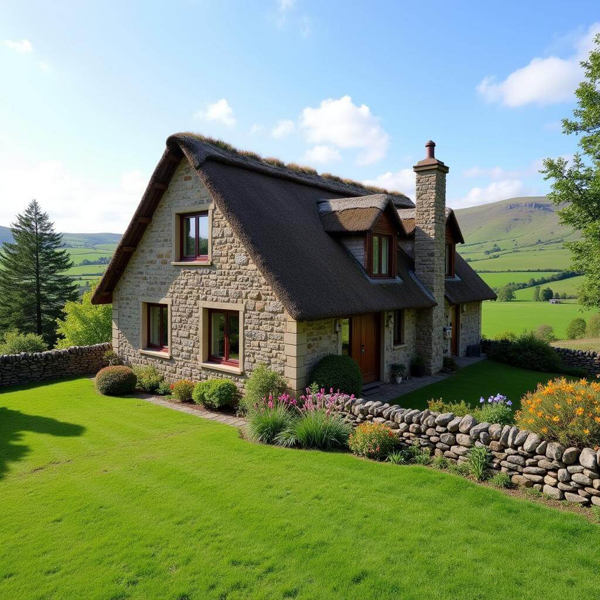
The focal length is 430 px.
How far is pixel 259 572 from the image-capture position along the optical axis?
17.3 ft

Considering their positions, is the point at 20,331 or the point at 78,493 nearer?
the point at 78,493

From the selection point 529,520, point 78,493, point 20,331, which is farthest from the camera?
point 20,331

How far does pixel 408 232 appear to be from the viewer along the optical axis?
16.7 meters

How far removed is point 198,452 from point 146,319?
8110 mm

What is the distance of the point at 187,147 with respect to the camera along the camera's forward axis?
42.6 feet

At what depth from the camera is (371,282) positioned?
45.9 ft

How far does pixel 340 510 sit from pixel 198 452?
377cm

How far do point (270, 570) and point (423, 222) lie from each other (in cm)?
1381

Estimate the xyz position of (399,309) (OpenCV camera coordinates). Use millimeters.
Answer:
(3321, 302, 14203)

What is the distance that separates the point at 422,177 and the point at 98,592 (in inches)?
609

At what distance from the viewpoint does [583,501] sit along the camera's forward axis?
6750 mm

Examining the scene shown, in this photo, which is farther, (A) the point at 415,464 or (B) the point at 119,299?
(B) the point at 119,299

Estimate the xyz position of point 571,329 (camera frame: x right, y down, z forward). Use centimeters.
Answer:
(2106, 229, 3312)

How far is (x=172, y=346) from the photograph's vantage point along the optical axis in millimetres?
14688

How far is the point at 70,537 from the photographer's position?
6137 millimetres

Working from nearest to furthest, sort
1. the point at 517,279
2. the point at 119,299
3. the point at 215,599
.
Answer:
the point at 215,599
the point at 119,299
the point at 517,279

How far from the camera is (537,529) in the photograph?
240 inches

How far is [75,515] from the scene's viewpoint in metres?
6.70

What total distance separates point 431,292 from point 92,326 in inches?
730

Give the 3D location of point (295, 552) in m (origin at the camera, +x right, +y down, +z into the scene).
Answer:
(-0.06, 3.35, 5.67)

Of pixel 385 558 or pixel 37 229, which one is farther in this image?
pixel 37 229

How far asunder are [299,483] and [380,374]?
26.4ft
